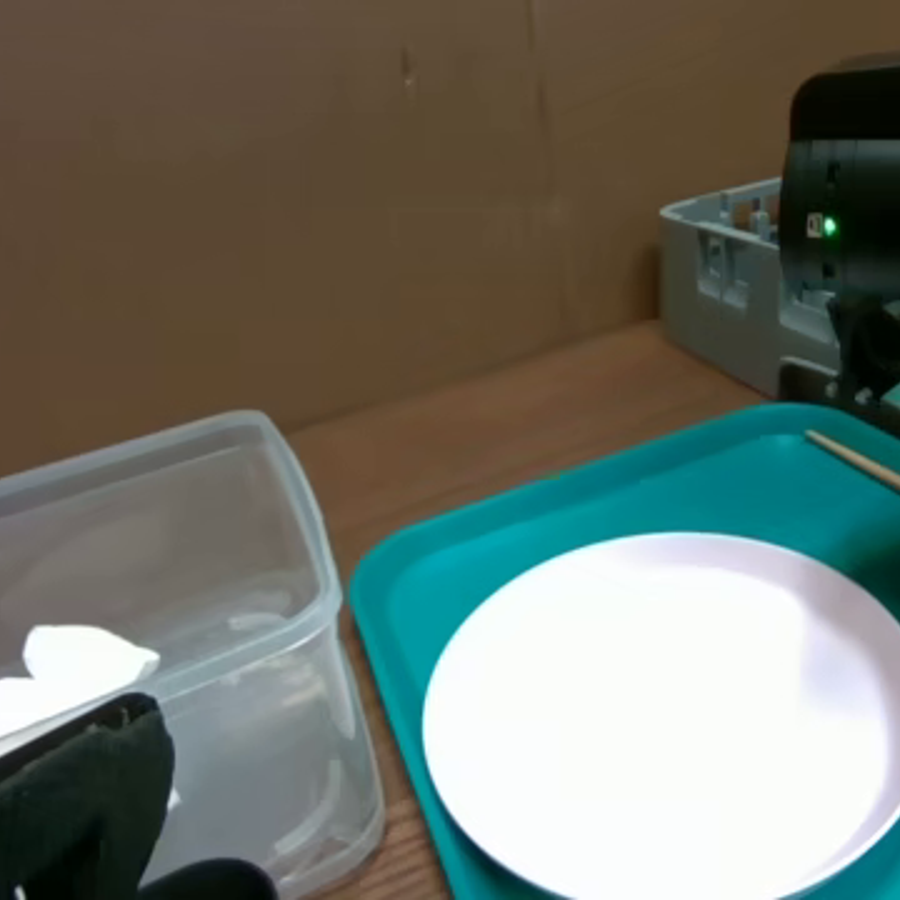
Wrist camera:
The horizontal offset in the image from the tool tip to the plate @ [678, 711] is 0.045 meters right.
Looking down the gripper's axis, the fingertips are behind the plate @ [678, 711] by 0.167 meters.
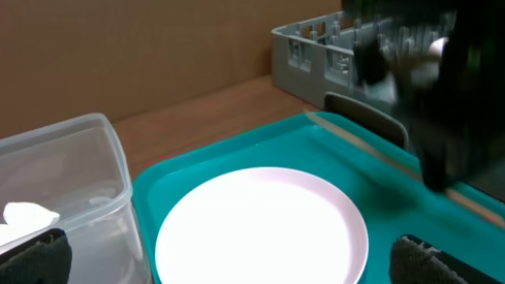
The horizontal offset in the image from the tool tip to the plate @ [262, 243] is 0.029 meters right.
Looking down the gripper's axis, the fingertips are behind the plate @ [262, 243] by 0.161 meters.
